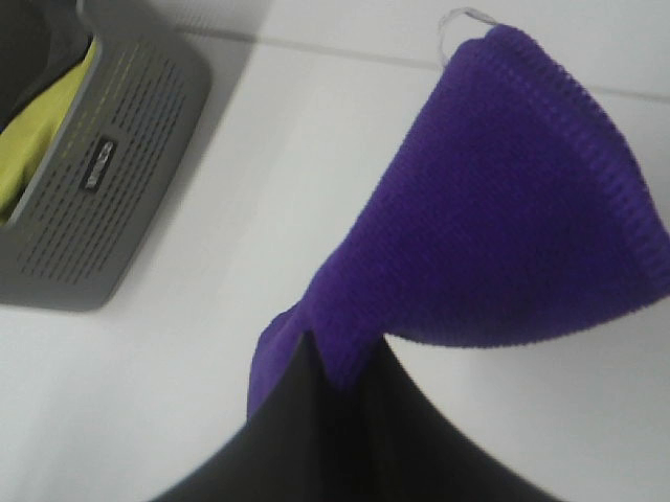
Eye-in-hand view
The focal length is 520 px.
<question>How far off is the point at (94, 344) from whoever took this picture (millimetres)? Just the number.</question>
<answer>619</answer>
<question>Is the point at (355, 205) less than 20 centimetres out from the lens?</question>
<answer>no</answer>
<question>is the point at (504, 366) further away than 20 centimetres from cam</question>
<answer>yes</answer>
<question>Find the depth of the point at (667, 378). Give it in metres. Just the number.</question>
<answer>0.380</answer>
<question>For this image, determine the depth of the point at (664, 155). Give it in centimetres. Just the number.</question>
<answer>41.3</answer>
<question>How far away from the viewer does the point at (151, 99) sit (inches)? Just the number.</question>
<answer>21.9</answer>
